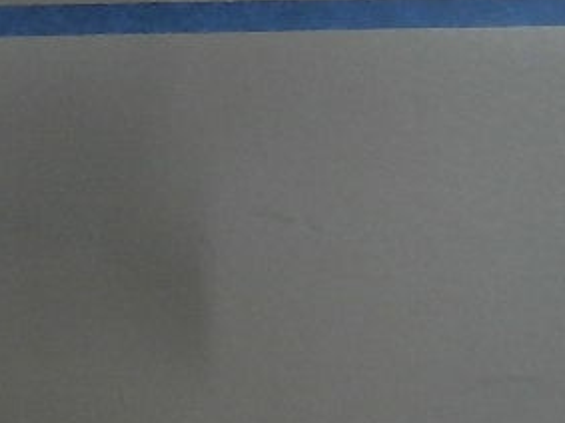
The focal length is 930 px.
How far away does pixel (18, 64) sit from the point where this was shot (centimetres)? Digits only.
=> 28.9
distance camera pixel (140, 300)
Measure in centimetres. Digits only.
=> 28.3
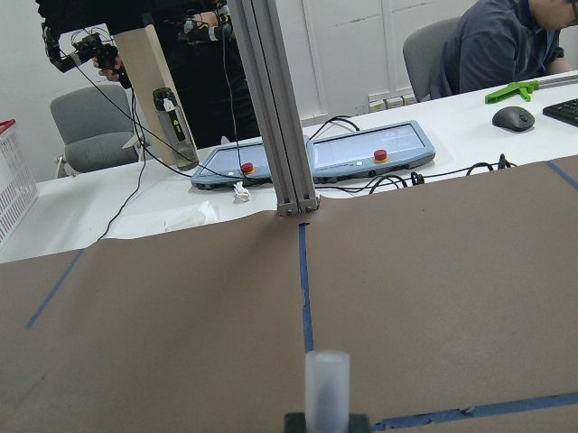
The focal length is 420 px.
How far away does pixel (166, 64) sit from the point where this was shot (centimetres)? Digits only.
=> 121.9
distance camera pixel (461, 108)
Measure in centimetres. Digits only.
=> 120.4
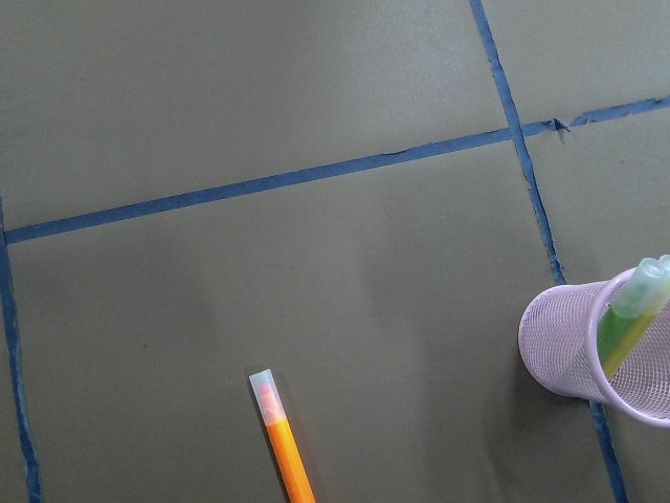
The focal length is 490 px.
How far away does pixel (231, 413) sit from the point where this was shot (centimetres)? Digits only.
=> 34.5
distance camera pixel (375, 475)
Measure in centimetres. Digits only.
=> 34.5
